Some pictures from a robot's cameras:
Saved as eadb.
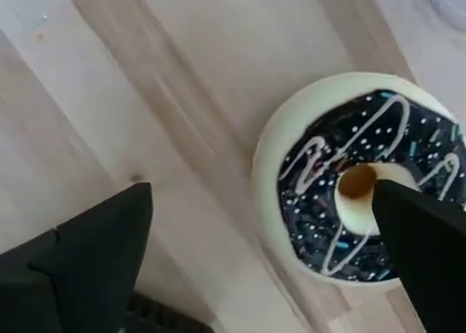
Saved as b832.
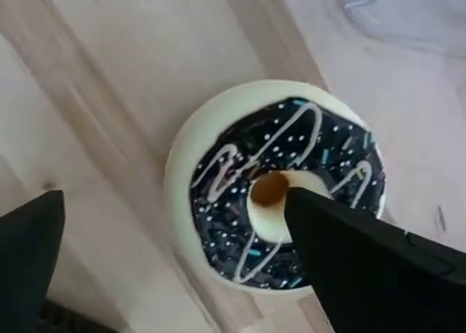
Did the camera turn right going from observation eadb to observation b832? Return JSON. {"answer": "yes"}
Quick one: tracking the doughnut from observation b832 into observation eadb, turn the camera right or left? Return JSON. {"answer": "right"}
